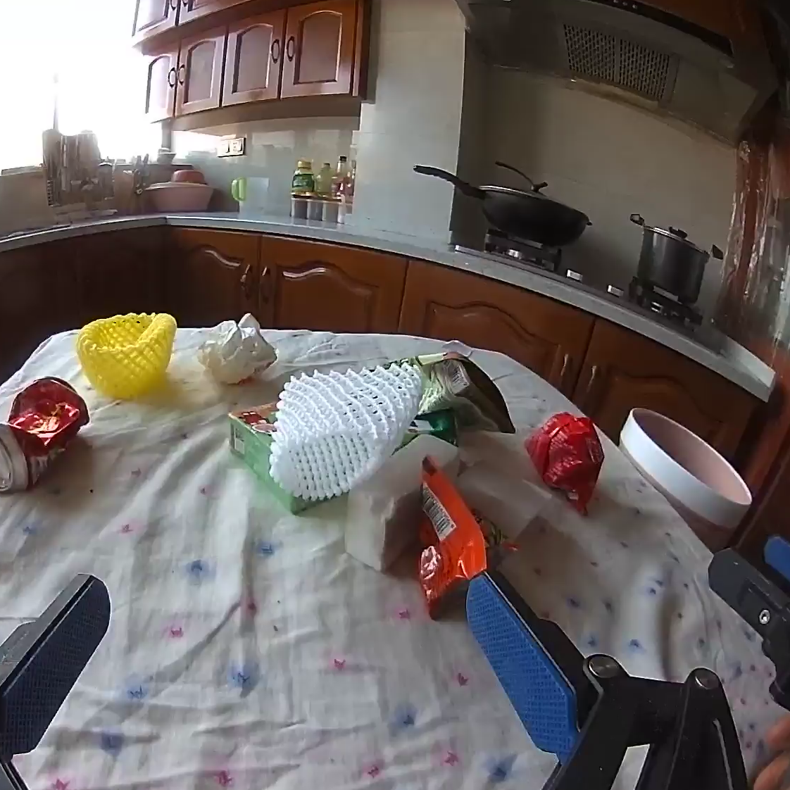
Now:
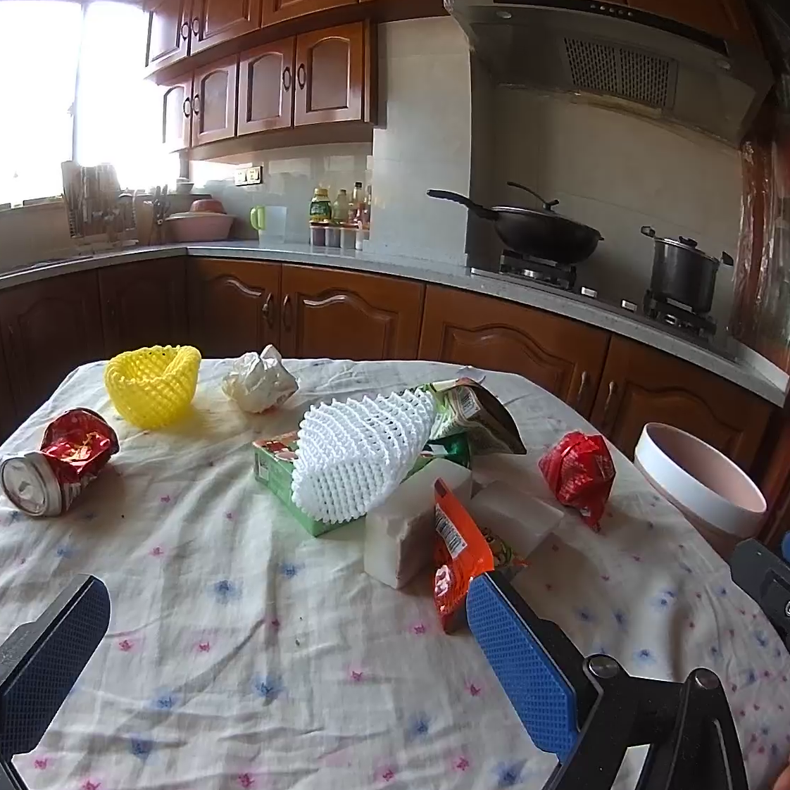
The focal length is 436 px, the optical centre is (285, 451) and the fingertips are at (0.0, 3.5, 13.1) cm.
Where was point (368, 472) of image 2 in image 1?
[351, 447]
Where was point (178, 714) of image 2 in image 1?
[150, 706]
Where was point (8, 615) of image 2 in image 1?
out of view
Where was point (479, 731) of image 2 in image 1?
[468, 724]
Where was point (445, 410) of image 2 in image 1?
[431, 385]
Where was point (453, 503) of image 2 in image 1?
[441, 482]
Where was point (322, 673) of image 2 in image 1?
[301, 661]
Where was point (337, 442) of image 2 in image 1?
[320, 415]
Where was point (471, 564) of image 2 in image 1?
[460, 547]
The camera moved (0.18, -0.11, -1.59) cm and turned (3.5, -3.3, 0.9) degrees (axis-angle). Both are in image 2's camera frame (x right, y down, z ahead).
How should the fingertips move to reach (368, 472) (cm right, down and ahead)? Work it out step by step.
Same point in image 1: (351, 447)
Lens distortion: small
With the camera's turn undone = (351, 447) rotated by (-3.5, 3.3, -0.9) degrees = (377, 473)
Shift in x = 377 - 368 = 9 px, too small to triangulate
Estimated depth: about 23.0 cm
Right of the camera = (x - centre x) * depth / focal length = (368 - 285) * 23.0 / 436 = 4.4 cm
Down from the camera = (y - centre y) * depth / focal length = (472 - 451) * 23.0 / 436 = 1.1 cm
Offset = (right, down, depth) - fingertips = (4.4, 1.1, 23.0) - (0.0, 3.5, 13.1) = (4.4, -2.4, 9.9) cm
If I closed now, would that point be between the fingertips? no
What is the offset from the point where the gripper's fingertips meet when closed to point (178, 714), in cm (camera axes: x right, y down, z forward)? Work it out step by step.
Same point in image 1: (150, 706)
Lens distortion: too large to triangulate
Estimated depth: about 16.9 cm
Right of the camera: about -4.9 cm
Down from the camera: about 12.0 cm
Offset = (right, down, depth) - fingertips = (-4.9, 12.0, 16.9) - (0.0, 3.5, 13.1) = (-4.9, 8.5, 3.8) cm
If I closed now, would that point be between the fingertips? no
